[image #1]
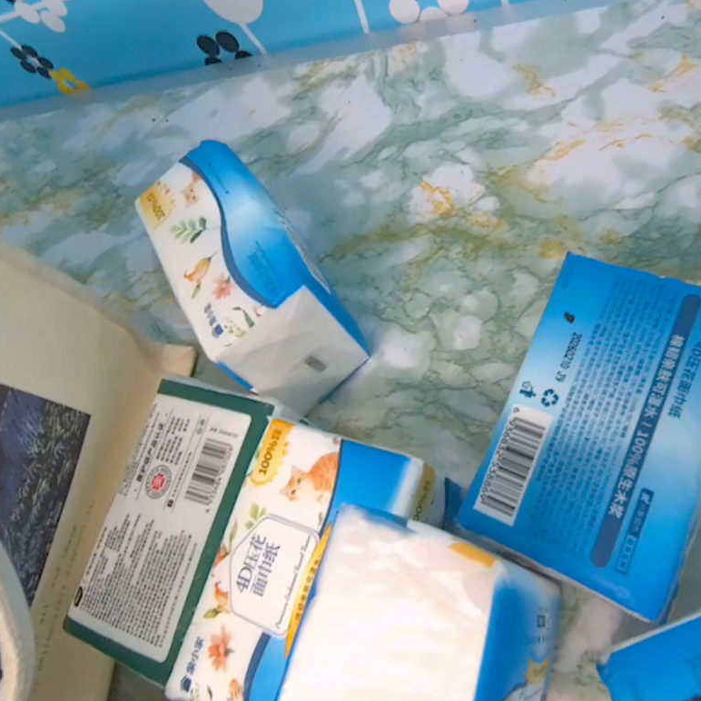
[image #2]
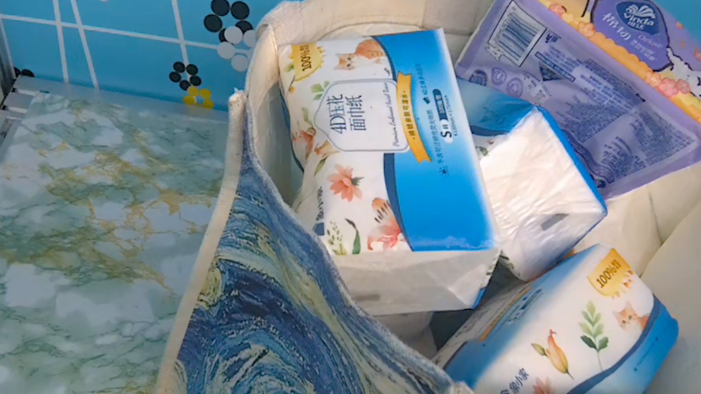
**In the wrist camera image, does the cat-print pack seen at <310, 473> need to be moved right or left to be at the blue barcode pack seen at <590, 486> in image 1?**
right

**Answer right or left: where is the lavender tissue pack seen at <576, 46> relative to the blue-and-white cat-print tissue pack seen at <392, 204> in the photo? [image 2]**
right

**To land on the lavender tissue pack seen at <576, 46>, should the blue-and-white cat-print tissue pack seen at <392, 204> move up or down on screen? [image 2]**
up

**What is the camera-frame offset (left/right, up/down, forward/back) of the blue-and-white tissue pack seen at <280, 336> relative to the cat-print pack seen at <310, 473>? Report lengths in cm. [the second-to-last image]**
left 2.2; up 6.3; forward 3.4

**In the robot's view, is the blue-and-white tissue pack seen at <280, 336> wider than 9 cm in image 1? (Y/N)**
N

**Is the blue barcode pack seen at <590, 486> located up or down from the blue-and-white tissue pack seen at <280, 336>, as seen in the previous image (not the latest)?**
down

